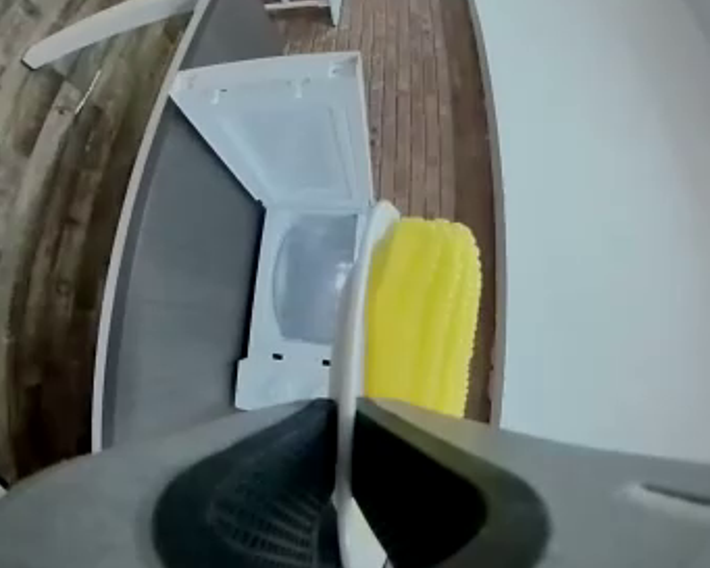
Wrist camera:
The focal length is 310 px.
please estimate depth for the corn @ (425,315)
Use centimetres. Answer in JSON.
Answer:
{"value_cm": 13.8}
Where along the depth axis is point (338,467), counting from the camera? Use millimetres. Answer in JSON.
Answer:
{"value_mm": 107}
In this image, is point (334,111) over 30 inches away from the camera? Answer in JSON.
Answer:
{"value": false}
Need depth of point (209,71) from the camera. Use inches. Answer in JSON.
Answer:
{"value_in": 12.1}
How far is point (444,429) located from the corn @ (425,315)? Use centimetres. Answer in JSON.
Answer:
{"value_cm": 6.0}
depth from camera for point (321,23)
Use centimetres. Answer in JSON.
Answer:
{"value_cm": 130.1}
